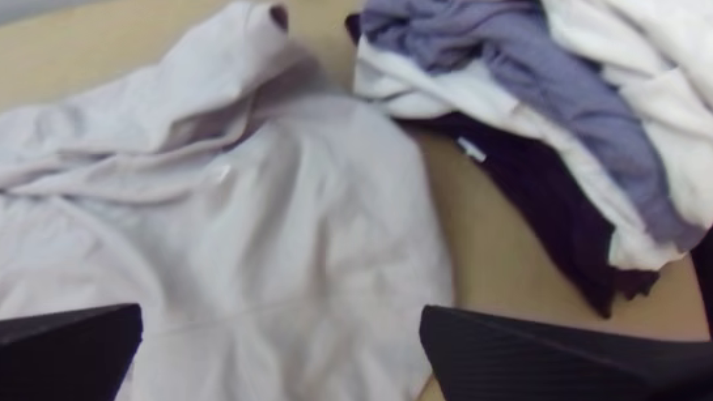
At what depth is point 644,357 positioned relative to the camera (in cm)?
5.2

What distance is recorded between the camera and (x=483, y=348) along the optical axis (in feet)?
0.272

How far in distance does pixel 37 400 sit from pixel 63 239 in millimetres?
277

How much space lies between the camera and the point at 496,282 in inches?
11.30

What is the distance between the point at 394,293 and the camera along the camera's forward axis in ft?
0.869

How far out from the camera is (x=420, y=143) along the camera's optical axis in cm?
34.2

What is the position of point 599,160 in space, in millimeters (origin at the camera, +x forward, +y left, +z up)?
(224, -137, 22)

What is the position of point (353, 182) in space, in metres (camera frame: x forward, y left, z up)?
(0.274, 0.002, 0.011)

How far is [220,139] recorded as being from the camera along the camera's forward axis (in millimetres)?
294

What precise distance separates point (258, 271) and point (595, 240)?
0.689 ft

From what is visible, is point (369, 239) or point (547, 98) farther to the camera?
point (369, 239)

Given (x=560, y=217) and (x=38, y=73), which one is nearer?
(x=560, y=217)

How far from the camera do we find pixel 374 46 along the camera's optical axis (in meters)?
0.321

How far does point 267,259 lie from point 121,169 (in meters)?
0.149

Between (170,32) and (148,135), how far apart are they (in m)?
0.153

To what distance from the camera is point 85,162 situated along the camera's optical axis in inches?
12.41

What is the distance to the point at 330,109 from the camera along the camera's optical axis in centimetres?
30.0

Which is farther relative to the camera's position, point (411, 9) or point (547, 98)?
point (411, 9)

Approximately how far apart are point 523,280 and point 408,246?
0.091 metres

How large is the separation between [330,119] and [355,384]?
16.9 centimetres

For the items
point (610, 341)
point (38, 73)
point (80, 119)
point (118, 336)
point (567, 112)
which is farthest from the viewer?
point (38, 73)

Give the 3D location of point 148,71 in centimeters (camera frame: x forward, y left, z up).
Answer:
(34.4, 17.5, 11.3)

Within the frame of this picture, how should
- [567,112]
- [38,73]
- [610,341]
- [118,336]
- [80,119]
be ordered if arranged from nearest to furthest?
1. [610,341]
2. [118,336]
3. [567,112]
4. [80,119]
5. [38,73]
